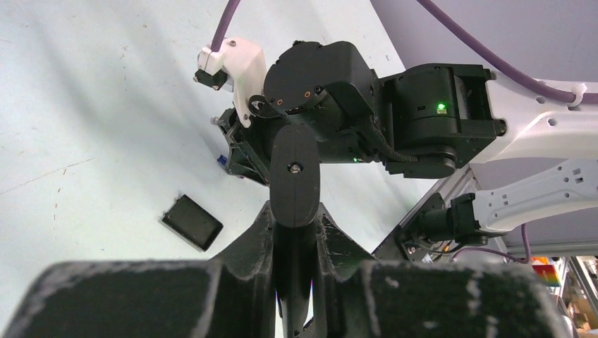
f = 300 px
Estimate the extra distance from the camera to point x=484, y=259 compared with the remote control at x=192, y=222. Tell me briefly.
Roughly 35 cm farther from the camera.
Going by depth from the camera, is point x=560, y=244 the nearer one relative to point x=314, y=23? Yes or no?
No.
Tell me the distance from the viewpoint to point x=204, y=195. Tell me briefly.
Maybe 38 cm.
